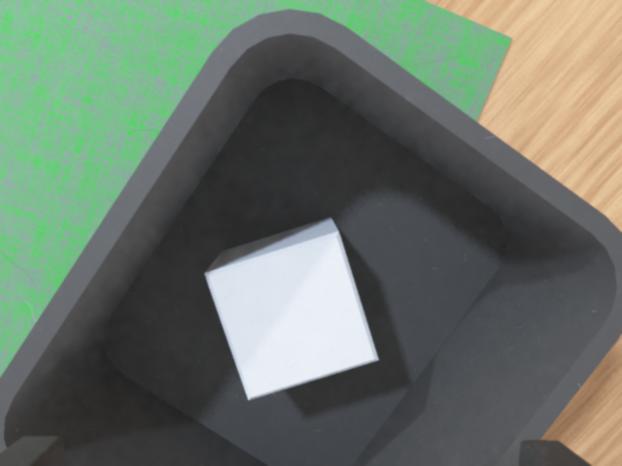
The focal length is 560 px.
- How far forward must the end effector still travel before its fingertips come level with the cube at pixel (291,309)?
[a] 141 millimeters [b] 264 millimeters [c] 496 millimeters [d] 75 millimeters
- [d] 75 millimeters
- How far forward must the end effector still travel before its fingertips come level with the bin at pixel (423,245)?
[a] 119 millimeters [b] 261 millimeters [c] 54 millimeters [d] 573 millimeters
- [a] 119 millimeters
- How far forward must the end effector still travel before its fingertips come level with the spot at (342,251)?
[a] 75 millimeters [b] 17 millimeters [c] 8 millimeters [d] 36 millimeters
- [a] 75 millimeters
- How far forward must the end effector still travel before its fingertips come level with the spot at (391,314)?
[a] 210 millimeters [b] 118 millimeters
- [b] 118 millimeters
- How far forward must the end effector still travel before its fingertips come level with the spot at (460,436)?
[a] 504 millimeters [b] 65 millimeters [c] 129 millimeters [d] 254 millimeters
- [b] 65 millimeters
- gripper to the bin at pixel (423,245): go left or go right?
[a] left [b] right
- [b] right
